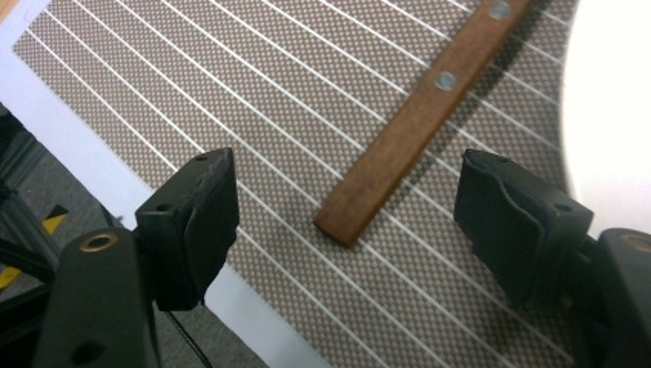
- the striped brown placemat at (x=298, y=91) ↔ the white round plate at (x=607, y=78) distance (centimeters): 9
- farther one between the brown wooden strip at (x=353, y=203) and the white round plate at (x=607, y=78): brown wooden strip
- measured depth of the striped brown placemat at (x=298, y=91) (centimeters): 13
